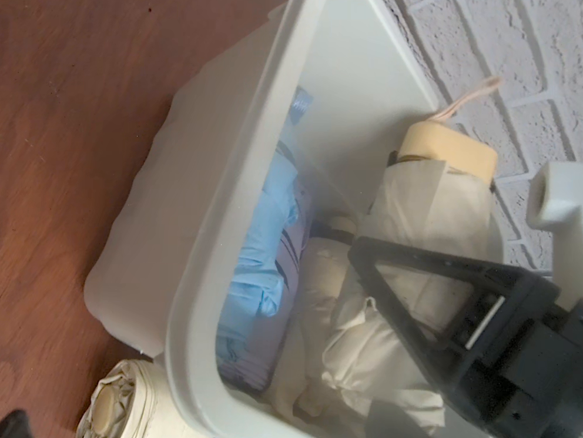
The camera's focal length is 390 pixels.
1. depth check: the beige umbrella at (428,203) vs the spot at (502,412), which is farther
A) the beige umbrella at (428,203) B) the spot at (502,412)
A)
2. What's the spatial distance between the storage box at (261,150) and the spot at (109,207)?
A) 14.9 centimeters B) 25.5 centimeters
A)
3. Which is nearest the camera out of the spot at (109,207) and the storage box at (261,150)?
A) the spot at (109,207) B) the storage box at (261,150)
B)
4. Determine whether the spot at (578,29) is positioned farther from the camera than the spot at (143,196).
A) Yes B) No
A)
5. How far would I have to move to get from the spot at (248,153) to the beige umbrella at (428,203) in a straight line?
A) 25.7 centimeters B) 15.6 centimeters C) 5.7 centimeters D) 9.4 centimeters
B)
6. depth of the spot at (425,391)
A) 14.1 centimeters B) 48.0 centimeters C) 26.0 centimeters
C)
